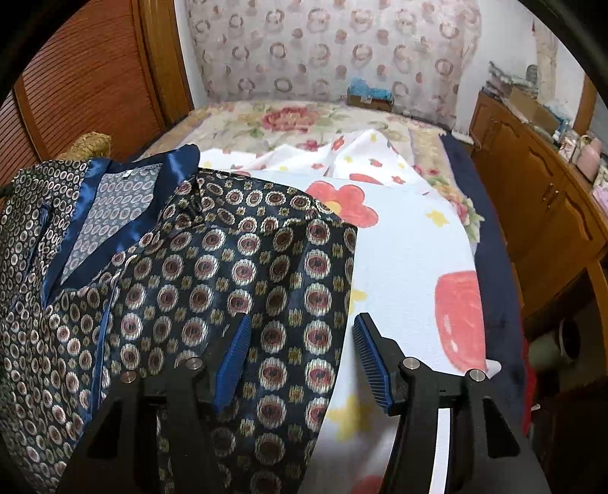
Operator: Depth of the spot at pixel 484,163 from the viewer?
a: 270.7 cm
b: 123.7 cm
Robot: b
Operator: What depth does the camera see the spot at pixel 344,442 at?
a: 5.5 cm
b: 8.0 cm
Robot: b
Operator: camera to the spot at pixel 388,122 distance pls
a: 333.1 cm
b: 92.9 cm
c: 175.9 cm
Robot: b
Operator: How far is the spot at pixel 278,420 from where the picture was taken?
a: 32.1 cm
b: 8.7 cm
c: 16.7 cm
Robot: b
Operator: Along the viewing direction, how far away is the spot at pixel 341,98?
a: 106.8 cm
b: 154.4 cm
c: 223.1 cm
d: 322.4 cm
Robot: b
Operator: Let me know the depth of the spot at pixel 227,292.
a: 12.5 cm
b: 8.2 cm
Robot: a
Operator: Quick one: depth of the spot at pixel 448,252?
a: 14.3 cm
b: 4.1 cm
c: 7.7 cm
Robot: a
Operator: Let me check the distance from the spot at pixel 341,98 to the spot at pixel 448,252.
a: 189.9 cm
b: 368.0 cm
c: 98.0 cm
Robot: a
